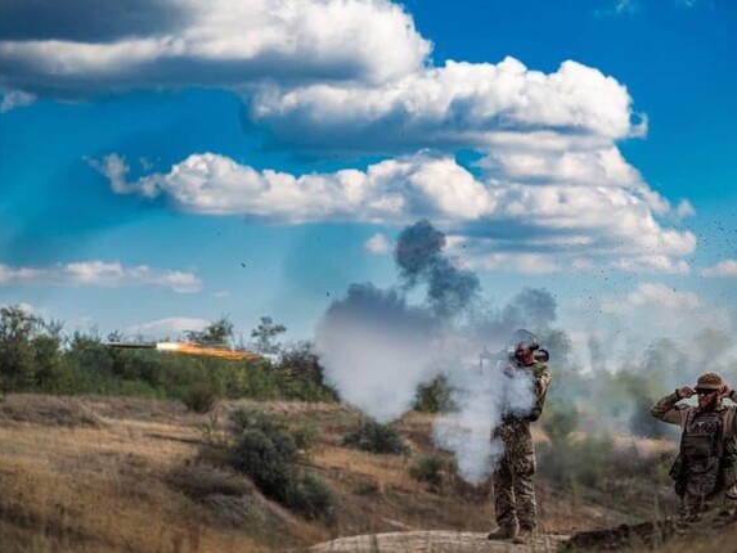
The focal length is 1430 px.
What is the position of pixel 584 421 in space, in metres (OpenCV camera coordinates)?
(8.28, 5.55, 54.67)

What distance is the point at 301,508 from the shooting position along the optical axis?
41.6 meters

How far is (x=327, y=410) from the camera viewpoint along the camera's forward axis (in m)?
70.1

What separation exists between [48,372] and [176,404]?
18.1 feet

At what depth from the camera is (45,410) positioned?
47605 mm

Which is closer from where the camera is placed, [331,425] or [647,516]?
[647,516]

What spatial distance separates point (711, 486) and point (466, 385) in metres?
4.45

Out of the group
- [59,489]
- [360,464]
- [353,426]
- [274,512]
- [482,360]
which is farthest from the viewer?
[353,426]

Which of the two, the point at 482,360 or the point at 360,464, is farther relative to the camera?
the point at 360,464

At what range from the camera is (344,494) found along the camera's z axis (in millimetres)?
43837

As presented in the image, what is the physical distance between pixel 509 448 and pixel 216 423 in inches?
1418

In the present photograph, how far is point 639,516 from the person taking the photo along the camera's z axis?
41.9 m

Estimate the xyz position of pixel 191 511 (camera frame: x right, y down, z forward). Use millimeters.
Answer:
(-4516, 5978, 36688)

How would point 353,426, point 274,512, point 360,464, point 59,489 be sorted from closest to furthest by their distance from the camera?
point 59,489, point 274,512, point 360,464, point 353,426

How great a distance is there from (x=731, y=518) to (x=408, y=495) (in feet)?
102

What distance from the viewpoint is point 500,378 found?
17.4 meters

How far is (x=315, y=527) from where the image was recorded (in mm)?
40080

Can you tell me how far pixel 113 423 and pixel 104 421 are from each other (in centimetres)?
32

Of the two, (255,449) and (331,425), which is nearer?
(255,449)

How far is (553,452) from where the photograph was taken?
52.5m

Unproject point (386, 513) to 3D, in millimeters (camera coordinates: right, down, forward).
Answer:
(533, 7017, 42384)

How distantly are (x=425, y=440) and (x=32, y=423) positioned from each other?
19162mm

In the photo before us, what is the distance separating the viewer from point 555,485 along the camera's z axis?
4836 cm
